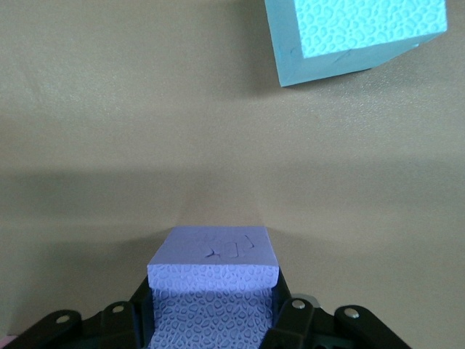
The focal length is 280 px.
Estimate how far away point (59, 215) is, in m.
0.185
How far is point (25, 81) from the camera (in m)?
0.174
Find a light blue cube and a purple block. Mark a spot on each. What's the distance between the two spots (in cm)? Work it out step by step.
Light blue cube: at (323, 38), depth ≈ 11.3 cm
Purple block: at (213, 274), depth ≈ 12.6 cm
Offset in the image plane ≈ 11.0 cm
Depth offset = 12.6 − 11.3 = 1.3 cm
Total distance = √(offset in the image plane² + depth offset²) = √(11.0² + 1.3²) = 11.1 cm
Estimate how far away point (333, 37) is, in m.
0.113
